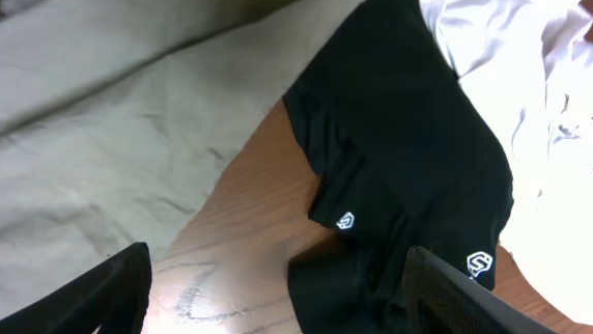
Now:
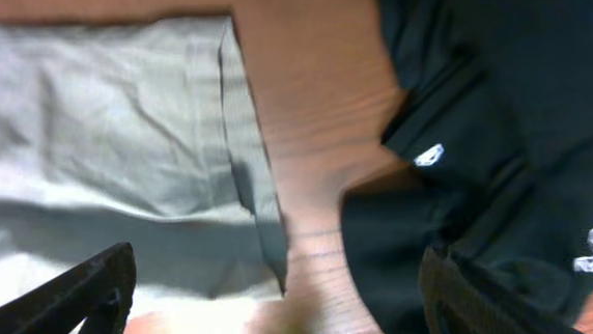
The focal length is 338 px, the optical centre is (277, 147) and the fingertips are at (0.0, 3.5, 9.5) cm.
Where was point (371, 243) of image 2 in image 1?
[316, 304]
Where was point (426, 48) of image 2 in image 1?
[326, 145]
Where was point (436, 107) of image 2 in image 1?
[340, 185]
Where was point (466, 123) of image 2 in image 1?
[362, 194]
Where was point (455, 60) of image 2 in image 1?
[346, 149]
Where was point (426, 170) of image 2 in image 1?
[345, 233]
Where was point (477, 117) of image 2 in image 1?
[368, 189]
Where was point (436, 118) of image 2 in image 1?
[343, 193]
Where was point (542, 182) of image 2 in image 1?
[421, 228]
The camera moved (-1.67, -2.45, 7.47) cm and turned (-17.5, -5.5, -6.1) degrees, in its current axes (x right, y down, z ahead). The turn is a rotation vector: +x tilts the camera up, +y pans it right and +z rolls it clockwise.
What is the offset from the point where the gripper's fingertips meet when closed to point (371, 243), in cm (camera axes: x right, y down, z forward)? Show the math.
Match in image 1: (316, 304)
Lens distortion: small
With the camera's turn undone = (316, 304) rotated by (17.5, 5.5, 6.1) degrees = (334, 197)
Disparity in y = 197 - 243 = -46 px
Pixels from centre = 197 - 147 = 50 px
Depth = (focal length × move down - pixels from centre × move ahead) / disparity = (338 × (-2.45) - 50 × 7.47) / (-46) = (-828.1 - 373.5) / (-46) = -1201.6 / (-46) = 26.1 cm
Right of the camera = (x - centre x) × depth / focal length = (371 - 277) × 26.1 / 338 = 7.3 cm
Down from the camera = (y - centre y) × depth / focal length = (243 - 147) × 26.1 / 338 = 7.4 cm
Offset = (right, down, depth) - fingertips = (7.3, 7.4, 26.1) - (0.0, 3.5, 9.5) = (7.3, 3.9, 16.6) cm
Would the fingertips close on that exact spot? no
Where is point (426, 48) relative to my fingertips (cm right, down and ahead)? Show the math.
Match in image 1: (326, 145)
Lens distortion: small
With the camera's turn undone = (326, 145) rotated by (17.5, 5.5, 6.1) degrees = (369, 45)
Disparity in x = 369 - 426 = -57 px
Pixels from centre = 369 - 277 = 92 px
Depth = (focal length × move right - pixels from centre × move ahead) / disparity = (338 × (-1.67) - 92 × 7.47) / (-57) = (-564.46 - 687.24) / (-57) = -1251.7 / (-57) = 22.0 cm
Right of the camera = (x - centre x) × depth / focal length = (426 - 277) × 22.0 / 338 = 9.7 cm
Down from the camera = (y - centre y) × depth / focal length = (48 - 147) × 22.0 / 338 = -6.4 cm
Offset = (right, down, depth) - fingertips = (9.7, -6.4, 22.0) - (0.0, 3.5, 9.5) = (9.7, -9.9, 12.5) cm
Would the fingertips close on that exact spot? no
